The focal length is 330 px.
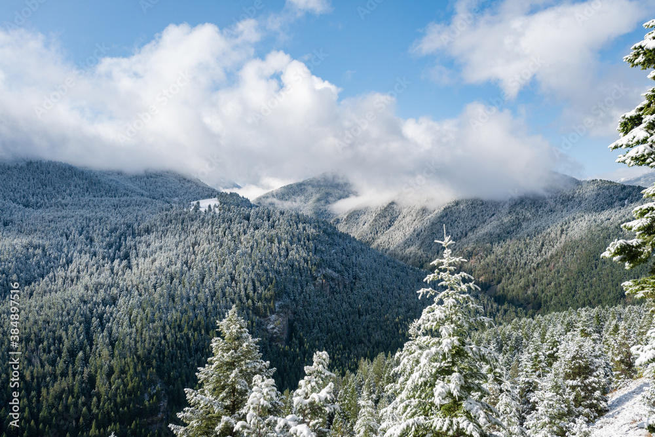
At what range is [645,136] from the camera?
931 cm

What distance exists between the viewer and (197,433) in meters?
18.6

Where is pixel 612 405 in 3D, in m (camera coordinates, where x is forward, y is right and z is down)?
(48.66, 42.00, 27.65)

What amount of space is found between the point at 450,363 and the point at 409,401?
2328 mm

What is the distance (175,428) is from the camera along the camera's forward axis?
19406 millimetres

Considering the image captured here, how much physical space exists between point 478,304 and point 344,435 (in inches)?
1314

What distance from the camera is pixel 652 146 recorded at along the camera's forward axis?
9219mm

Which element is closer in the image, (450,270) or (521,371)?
(450,270)

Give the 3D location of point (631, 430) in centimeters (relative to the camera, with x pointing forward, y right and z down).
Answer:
(3425, 3154, 2198)

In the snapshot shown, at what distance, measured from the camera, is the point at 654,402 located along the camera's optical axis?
27.9 meters

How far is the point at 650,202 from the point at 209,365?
2243 centimetres

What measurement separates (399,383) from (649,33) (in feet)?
50.0

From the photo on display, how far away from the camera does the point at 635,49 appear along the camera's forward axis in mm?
10320

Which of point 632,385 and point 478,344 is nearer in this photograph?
point 478,344

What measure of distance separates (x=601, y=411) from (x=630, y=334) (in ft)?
87.3

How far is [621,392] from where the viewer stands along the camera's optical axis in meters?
53.6

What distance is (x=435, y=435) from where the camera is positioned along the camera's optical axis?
1317 cm

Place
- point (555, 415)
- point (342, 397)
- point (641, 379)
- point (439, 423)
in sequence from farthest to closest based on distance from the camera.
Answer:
point (342, 397) > point (641, 379) > point (555, 415) > point (439, 423)

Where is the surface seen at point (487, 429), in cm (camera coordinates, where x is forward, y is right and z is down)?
(1456, 707, 932)

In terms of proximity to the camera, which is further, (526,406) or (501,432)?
(526,406)

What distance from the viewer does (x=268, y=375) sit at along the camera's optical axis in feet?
71.3

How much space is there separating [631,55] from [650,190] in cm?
441

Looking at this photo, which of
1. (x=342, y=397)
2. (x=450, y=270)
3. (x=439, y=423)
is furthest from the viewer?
(x=342, y=397)
